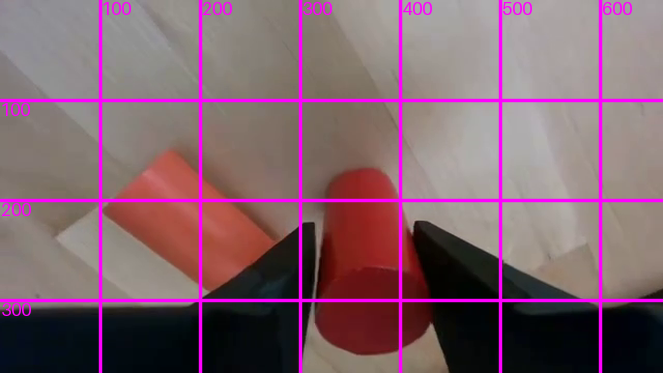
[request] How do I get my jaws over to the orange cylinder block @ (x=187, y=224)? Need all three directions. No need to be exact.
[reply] left 6 centimetres / up 1 centimetre / forward 0 centimetres
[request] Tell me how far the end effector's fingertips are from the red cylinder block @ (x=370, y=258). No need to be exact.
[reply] roughly 3 centimetres
